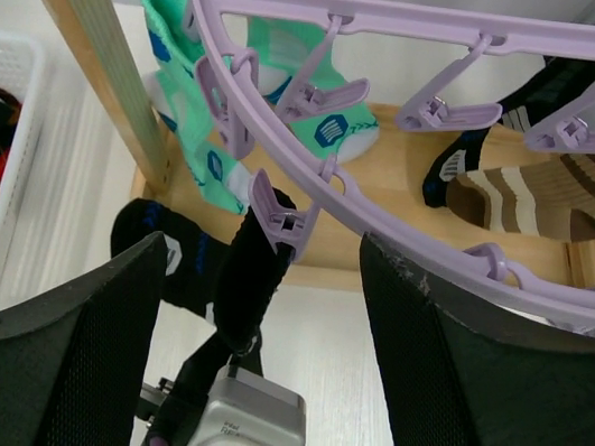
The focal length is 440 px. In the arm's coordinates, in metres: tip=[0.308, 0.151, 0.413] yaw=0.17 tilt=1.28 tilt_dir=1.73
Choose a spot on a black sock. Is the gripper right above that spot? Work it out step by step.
Black sock: pixel (250, 266)
Going straight down, the gripper lands at: (256, 272)
Error right in the picture ≈ -0.002 m
Error up in the picture ≈ 0.003 m
Picture right, in the arm's axes = (cos(yaw), sin(yaw)) = (cos(0.17), sin(0.17)) = (0.986, 0.169)
Picture up, in the arm's axes = (-sin(yaw), cos(yaw)) = (-0.169, 0.986)
Move = error right × picture right + error up × picture up = -0.002 × (0.986, 0.169) + 0.003 × (-0.169, 0.986) = (-0.002, 0.003) m
New position = tip + move = (0.308, 0.151) + (-0.002, 0.003) = (0.306, 0.154) m
Length of the move = √((-0.002)² + 0.003²) = 0.004 m
Lined up (within 0.02 m)? 0.004 < 0.02, so yes
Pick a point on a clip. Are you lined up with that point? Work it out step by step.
Clip: pixel (278, 221)
Going straight down, the gripper lands at: (256, 272)
Error right in the picture ≈ 0.008 m
Error up in the picture ≈ 0.019 m
Picture right, in the arm's axes = (cos(yaw), sin(yaw)) = (cos(0.17), sin(0.17)) = (0.986, 0.169)
Picture up, in the arm's axes = (-sin(yaw), cos(yaw)) = (-0.169, 0.986)
Move = error right × picture right + error up × picture up = 0.008 × (0.986, 0.169) + 0.019 × (-0.169, 0.986) = (0.005, 0.020) m
New position = tip + move = (0.308, 0.151) + (0.005, 0.020) = (0.313, 0.171) m
Length of the move = √(0.005² + 0.020²) = 0.021 m
Lined up (within 0.02 m)? 0.021 ≥ 0.02, so no
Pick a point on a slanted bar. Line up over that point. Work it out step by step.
Slanted bar: pixel (93, 43)
Going straight down, the gripper lands at: (256, 272)
Error right in the picture ≈ -0.106 m
Error up in the picture ≈ 0.151 m
Picture right, in the arm's axes = (cos(yaw), sin(yaw)) = (cos(0.17), sin(0.17)) = (0.986, 0.169)
Picture up, in the arm's axes = (-sin(yaw), cos(yaw)) = (-0.169, 0.986)
Move = error right × picture right + error up × picture up = -0.106 × (0.986, 0.169) + 0.151 × (-0.169, 0.986) = (-0.130, 0.131) m
New position = tip + move = (0.308, 0.151) + (-0.130, 0.131) = (0.178, 0.282) m
Length of the move = √((-0.130)² + 0.131²) = 0.185 m
Lined up to begin with (within 0.02 m)? 0.185 ≥ 0.02, so no
